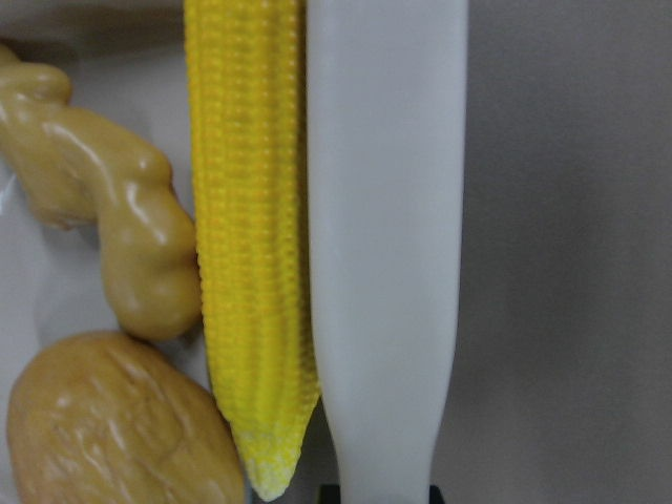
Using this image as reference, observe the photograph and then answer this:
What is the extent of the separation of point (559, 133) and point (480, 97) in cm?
3.2

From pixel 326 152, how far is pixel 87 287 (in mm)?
140

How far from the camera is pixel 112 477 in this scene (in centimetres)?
13.4

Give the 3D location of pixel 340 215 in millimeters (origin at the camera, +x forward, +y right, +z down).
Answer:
(109, 1, -8)

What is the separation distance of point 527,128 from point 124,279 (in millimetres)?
149

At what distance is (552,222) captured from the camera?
17.9 cm

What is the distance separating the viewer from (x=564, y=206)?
178 mm

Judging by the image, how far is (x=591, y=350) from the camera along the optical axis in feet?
0.588

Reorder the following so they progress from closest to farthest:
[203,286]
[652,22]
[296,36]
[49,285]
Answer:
1. [296,36]
2. [203,286]
3. [652,22]
4. [49,285]

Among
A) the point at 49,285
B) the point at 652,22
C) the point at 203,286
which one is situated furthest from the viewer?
the point at 49,285

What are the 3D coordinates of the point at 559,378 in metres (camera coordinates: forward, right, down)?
(0.181, 0.083, 0.048)

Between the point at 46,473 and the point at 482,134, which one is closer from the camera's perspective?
the point at 46,473

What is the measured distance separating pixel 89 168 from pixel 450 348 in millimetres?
120

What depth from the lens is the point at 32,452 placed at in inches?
5.51

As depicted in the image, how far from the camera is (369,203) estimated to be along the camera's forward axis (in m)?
0.108

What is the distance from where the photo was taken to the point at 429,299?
0.113 m

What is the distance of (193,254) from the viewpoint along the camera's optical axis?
154 mm

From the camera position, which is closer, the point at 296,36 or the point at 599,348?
the point at 296,36

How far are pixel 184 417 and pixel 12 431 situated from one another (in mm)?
53

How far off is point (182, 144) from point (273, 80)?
0.270 ft

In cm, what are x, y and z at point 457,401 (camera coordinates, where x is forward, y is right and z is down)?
(18.6, 4.6, 5.8)

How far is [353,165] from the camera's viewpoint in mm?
106
